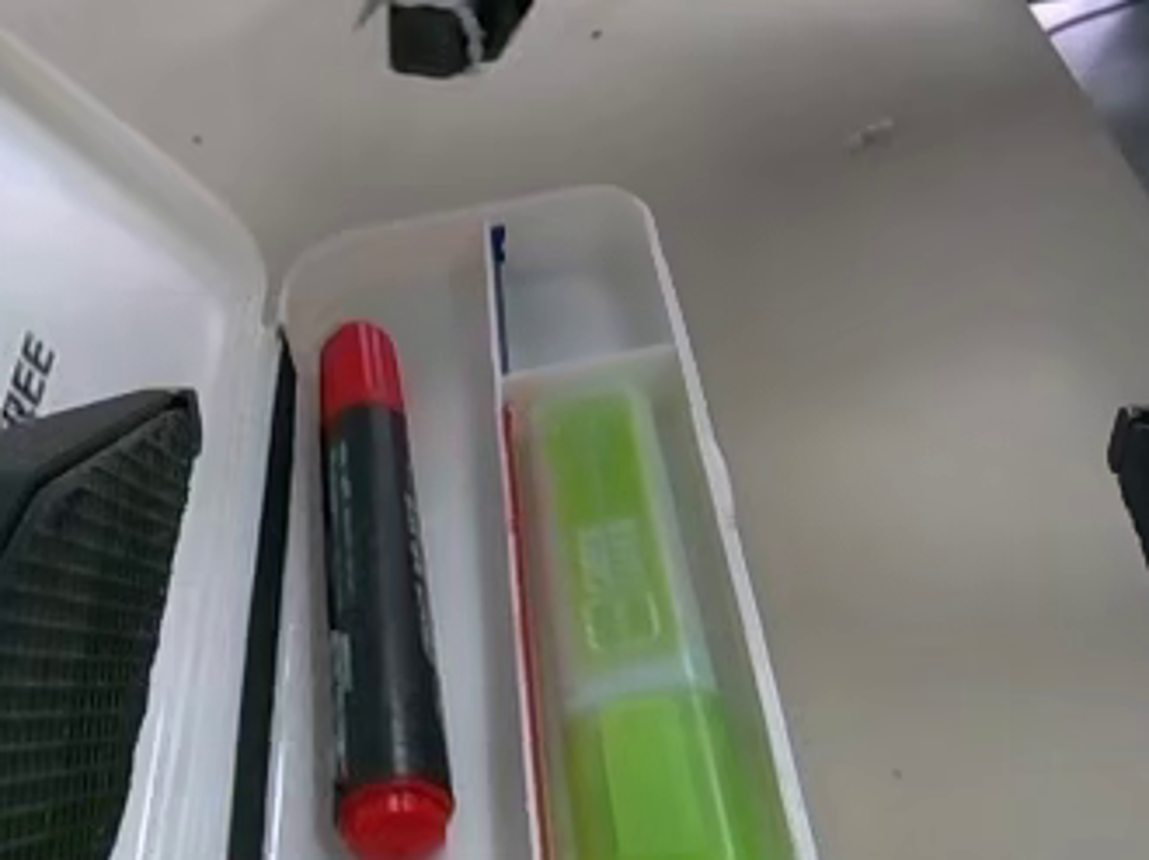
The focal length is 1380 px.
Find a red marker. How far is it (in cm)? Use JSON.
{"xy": [391, 788], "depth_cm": 21.4}
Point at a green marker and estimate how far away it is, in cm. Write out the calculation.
Position in the image: (652, 771)
Endpoints: (559, 684), (709, 656)
Size in pixels = sqrt((709 - 559)^2 + (684 - 656)^2) = 153 px
True size: about 2.4 cm
Distance from the camera = focal length * true size / size in pixels = 1380 * 2.4 / 153 = 21.6 cm
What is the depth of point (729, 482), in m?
0.25
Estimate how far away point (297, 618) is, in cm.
25.7
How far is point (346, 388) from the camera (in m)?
0.28
